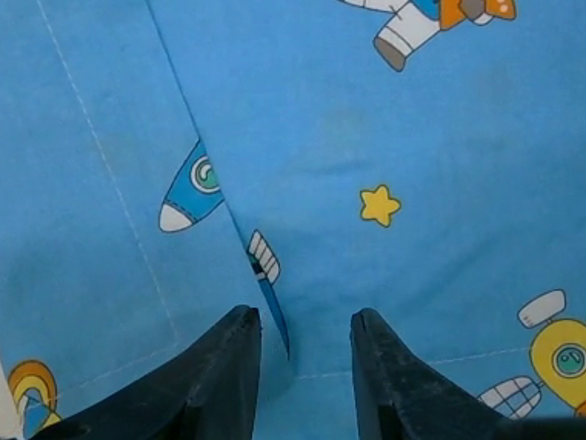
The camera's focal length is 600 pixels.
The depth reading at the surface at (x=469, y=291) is one hundred eighty-two millimetres.
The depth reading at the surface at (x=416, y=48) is one hundred eighty millimetres.
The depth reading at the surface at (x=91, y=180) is one hundred eighty-four millimetres.
